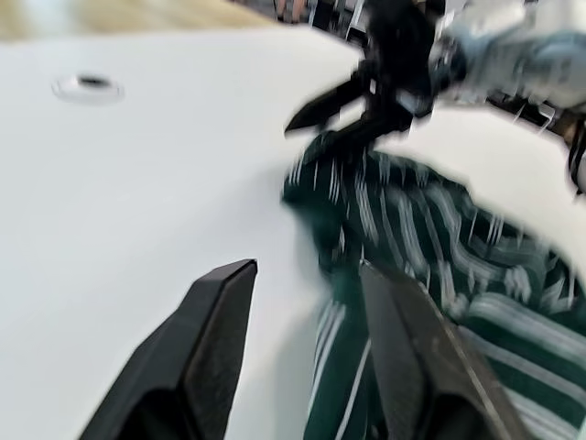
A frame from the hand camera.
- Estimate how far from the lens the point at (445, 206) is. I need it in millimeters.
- Approx. 283 mm
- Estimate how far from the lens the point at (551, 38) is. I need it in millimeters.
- Approx. 211 mm
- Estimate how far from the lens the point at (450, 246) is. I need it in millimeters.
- Approx. 247 mm
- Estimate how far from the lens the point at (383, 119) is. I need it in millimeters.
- Approx. 247 mm
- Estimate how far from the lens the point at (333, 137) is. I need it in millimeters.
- Approx. 256 mm
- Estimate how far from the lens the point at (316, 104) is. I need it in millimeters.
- Approx. 241 mm
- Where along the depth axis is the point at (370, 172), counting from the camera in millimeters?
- Approx. 291 mm
